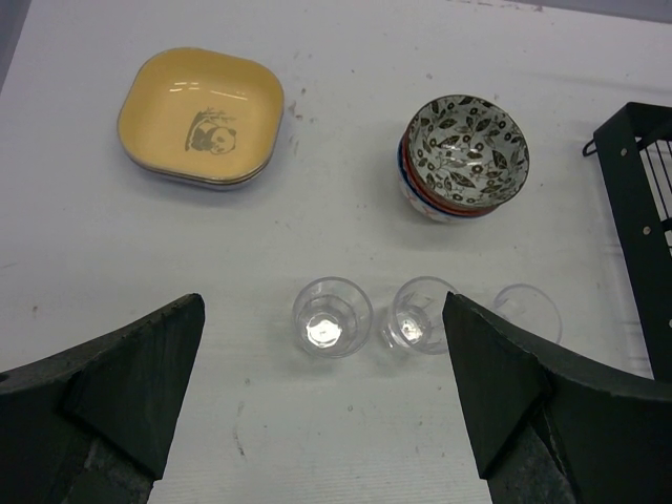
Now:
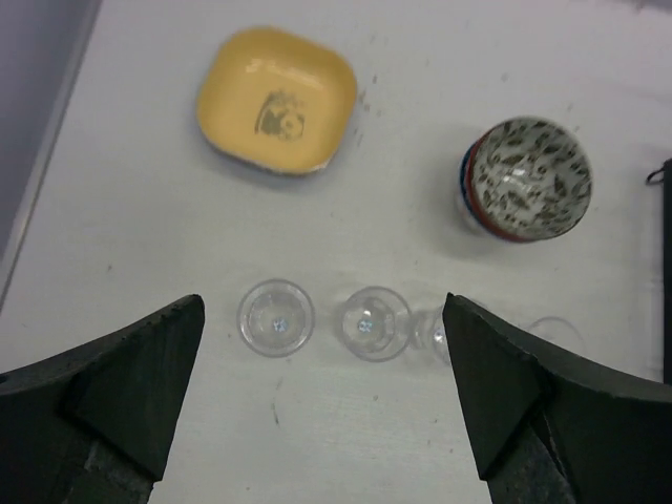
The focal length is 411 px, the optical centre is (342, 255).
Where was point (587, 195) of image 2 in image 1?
[526, 160]
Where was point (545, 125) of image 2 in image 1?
[471, 100]
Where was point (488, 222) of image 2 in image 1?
[436, 202]
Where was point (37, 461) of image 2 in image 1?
on the gripper
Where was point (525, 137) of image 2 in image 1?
[455, 116]
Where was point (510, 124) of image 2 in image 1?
[437, 103]
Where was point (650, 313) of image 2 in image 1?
[617, 277]
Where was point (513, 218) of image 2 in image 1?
[461, 197]
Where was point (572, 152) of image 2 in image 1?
[503, 122]
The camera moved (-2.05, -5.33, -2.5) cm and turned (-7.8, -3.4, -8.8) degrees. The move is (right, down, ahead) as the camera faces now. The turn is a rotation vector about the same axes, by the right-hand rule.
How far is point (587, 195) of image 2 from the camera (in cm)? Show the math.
Same point in image 1: (526, 160)
Lens distortion: small
Without the rotation = (526, 160) rotated by (7.8, 3.4, 8.8) degrees = (582, 129)
Shift in y = 129 - 195 = -66 px
Pixels from centre = 129 - 255 = -126 px
Depth = (focal length * move down - pixels from centre * move ahead) / shift = (411 * (-5.33) - (-126) * (-2.5)) / (-66) = (-2190.63 - 315) / (-66) = -2505.63 / (-66) = 38.0 cm
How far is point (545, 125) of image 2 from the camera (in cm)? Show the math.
Same point in image 1: (471, 100)
Lens distortion: small
Without the rotation = (471, 100) rotated by (7.8, 3.4, 8.8) degrees = (536, 54)
Shift in y = 54 - 125 = -71 px
Pixels from centre = 54 - 255 = -201 px
Depth = (focal length * move down - pixels from centre * move ahead) / shift = (411 * (-5.33) - (-201) * (-2.5)) / (-71) = (-2190.63 - 502.5) / (-71) = -2693.13 / (-71) = 37.9 cm
